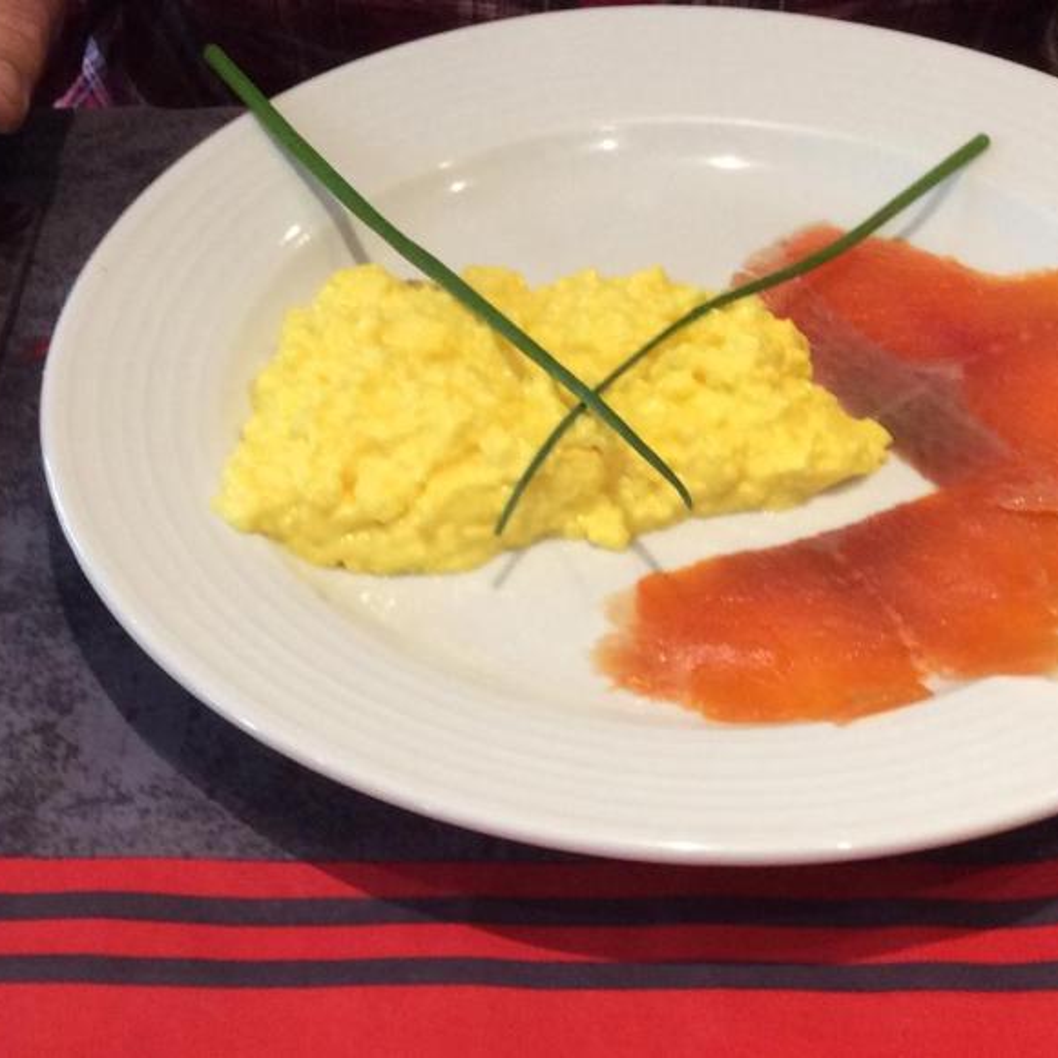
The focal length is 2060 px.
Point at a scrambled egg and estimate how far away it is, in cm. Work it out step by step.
Location: (473, 418)
Edge pixels: (243, 440), (881, 429)
Size in the image = √((881 - 243)² + (440 - 429)²) = 638 px
True size ≈ 13.0 cm
Depth = focal length × true size / size in the image = 2060 × 13.0 / 638 = 42.0 cm
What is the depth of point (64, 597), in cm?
40.5
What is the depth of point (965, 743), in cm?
35.7
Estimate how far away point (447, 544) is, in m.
0.406
